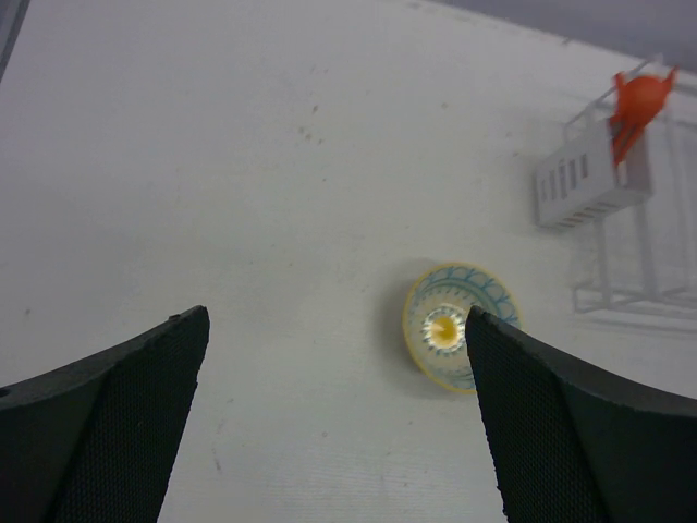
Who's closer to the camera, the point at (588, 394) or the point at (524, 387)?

The point at (588, 394)

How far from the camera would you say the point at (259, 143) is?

18.0 in

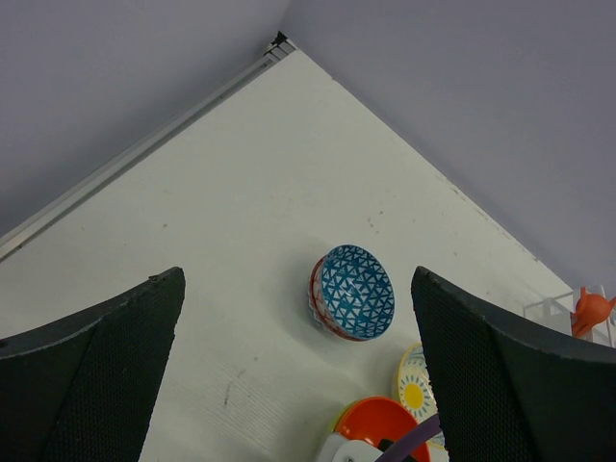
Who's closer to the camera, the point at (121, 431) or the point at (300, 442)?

The point at (121, 431)

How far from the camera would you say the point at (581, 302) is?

21.0 in

